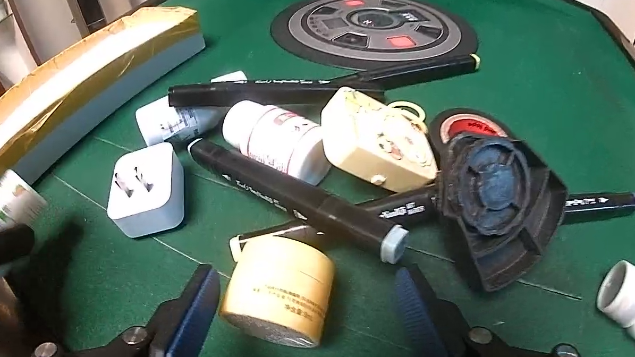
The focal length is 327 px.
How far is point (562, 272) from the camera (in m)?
0.125
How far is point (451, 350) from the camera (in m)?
0.067
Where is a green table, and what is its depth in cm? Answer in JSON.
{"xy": [568, 67], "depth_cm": 24.8}
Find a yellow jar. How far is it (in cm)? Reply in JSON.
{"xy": [281, 291], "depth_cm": 10.2}
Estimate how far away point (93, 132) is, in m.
0.233
